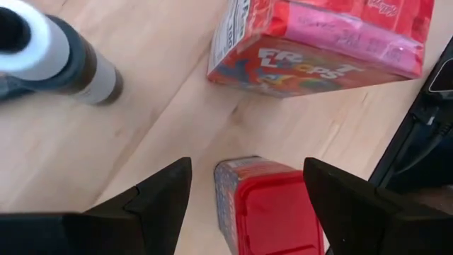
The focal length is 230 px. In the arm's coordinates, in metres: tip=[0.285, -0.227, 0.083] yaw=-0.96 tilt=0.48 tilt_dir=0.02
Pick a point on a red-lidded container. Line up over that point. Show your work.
Red-lidded container: pixel (270, 225)
Spot straight below the gripper: (211, 156)
Offset right in the image ≈ 0.014 m
Offset up in the image ≈ -0.031 m
Image right, in the arm's axes = (cos(yaw), sin(yaw)) = (cos(-0.96), sin(-0.96)) = (0.574, -0.819)
Image up, in the arm's axes = (-sin(yaw), cos(yaw)) = (0.819, 0.574)
Move = offset right × image right + offset up × image up = 0.014 × (0.574, -0.819) + (-0.031) × (0.819, 0.574) = (-0.017, -0.029) m
Goal = tip + move = (0.285, -0.227) + (-0.017, -0.029) = (0.268, -0.256) m
Length of the move = √((-0.017)² + (-0.029)²) = 0.034 m
Lined up already (within 0.02 m)? 0.034 ≥ 0.02, so no
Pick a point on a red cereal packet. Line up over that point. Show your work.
Red cereal packet: pixel (298, 47)
Spot straight below the gripper: (211, 156)
Offset right in the image ≈ 0.006 m
Offset up in the image ≈ 0.047 m
Image right, in the arm's axes = (cos(yaw), sin(yaw)) = (cos(-0.96), sin(-0.96)) = (0.574, -0.819)
Image up, in the arm's axes = (-sin(yaw), cos(yaw)) = (0.819, 0.574)
Move = offset right × image right + offset up × image up = 0.006 × (0.574, -0.819) + 0.047 × (0.819, 0.574) = (0.042, 0.022) m
Goal = tip + move = (0.285, -0.227) + (0.042, 0.022) = (0.327, -0.205) m
Length of the move = √(0.042² + 0.022²) = 0.047 m
Lined up already (within 0.02 m)? 0.047 ≥ 0.02, so no
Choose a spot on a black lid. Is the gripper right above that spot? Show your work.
Black lid: pixel (15, 28)
Spot straight below the gripper: (211, 156)
Offset right in the image ≈ -0.090 m
Offset up in the image ≈ 0.053 m
Image right, in the arm's axes = (cos(yaw), sin(yaw)) = (cos(-0.96), sin(-0.96)) = (0.574, -0.819)
Image up, in the arm's axes = (-sin(yaw), cos(yaw)) = (0.819, 0.574)
Move = offset right × image right + offset up × image up = -0.090 × (0.574, -0.819) + 0.053 × (0.819, 0.574) = (-0.008, 0.104) m
Goal = tip + move = (0.285, -0.227) + (-0.008, 0.104) = (0.277, -0.123) m
Length of the move = √((-0.008)² + 0.104²) = 0.104 m
Lined up (within 0.02 m)? 0.104 ≥ 0.02, so no
